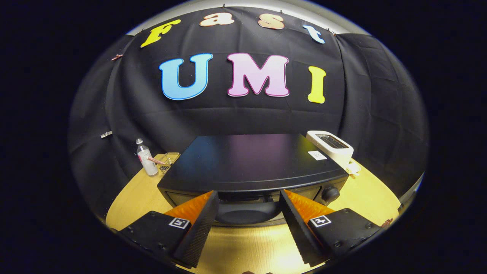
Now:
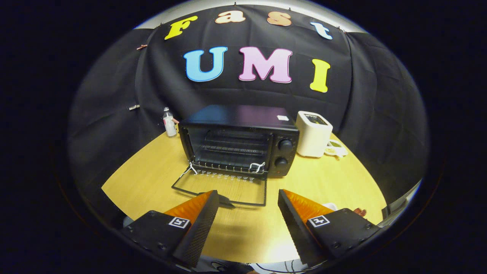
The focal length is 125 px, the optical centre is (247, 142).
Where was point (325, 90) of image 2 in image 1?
[322, 100]
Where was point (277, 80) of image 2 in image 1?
[274, 94]
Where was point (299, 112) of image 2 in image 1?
[310, 133]
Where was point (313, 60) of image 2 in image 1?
[309, 67]
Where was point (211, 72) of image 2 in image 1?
[193, 87]
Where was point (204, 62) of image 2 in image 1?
[183, 74]
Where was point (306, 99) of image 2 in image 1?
[305, 114]
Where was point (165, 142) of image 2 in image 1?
[148, 182]
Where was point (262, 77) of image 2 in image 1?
[256, 91]
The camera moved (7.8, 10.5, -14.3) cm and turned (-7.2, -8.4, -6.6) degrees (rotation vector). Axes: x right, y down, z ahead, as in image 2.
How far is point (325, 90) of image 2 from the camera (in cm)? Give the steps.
In image 1: (322, 100)
Lens distortion: too large to triangulate
Estimated depth: about 73.6 cm
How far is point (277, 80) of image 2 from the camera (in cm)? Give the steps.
In image 1: (274, 94)
Lens distortion: too large to triangulate
Estimated depth: about 73.1 cm
